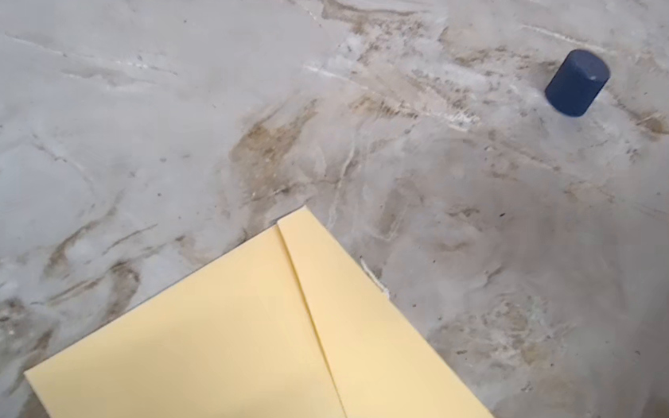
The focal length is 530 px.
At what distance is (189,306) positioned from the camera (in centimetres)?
18.3

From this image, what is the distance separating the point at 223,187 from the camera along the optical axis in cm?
21.6

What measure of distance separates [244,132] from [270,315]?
8.4cm

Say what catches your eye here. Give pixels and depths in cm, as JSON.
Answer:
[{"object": "blue cap", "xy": [577, 83], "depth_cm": 28.7}]

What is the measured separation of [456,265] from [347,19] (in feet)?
0.506

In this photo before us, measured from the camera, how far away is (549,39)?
0.342 m

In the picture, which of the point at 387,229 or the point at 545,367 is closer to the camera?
the point at 545,367

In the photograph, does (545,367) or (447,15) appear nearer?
(545,367)

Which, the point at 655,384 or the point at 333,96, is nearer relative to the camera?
the point at 655,384

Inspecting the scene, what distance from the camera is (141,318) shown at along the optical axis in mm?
176

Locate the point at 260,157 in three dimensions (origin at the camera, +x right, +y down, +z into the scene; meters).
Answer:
(-0.031, -0.019, 0.230)

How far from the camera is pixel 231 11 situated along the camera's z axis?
285mm

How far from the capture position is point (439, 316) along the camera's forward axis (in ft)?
0.660

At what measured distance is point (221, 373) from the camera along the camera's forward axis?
0.171m

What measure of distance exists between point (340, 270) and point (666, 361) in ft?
0.455

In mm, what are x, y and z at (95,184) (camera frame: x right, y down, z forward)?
(-89, -8, 204)

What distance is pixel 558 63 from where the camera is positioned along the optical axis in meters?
0.329

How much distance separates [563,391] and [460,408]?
0.144 ft
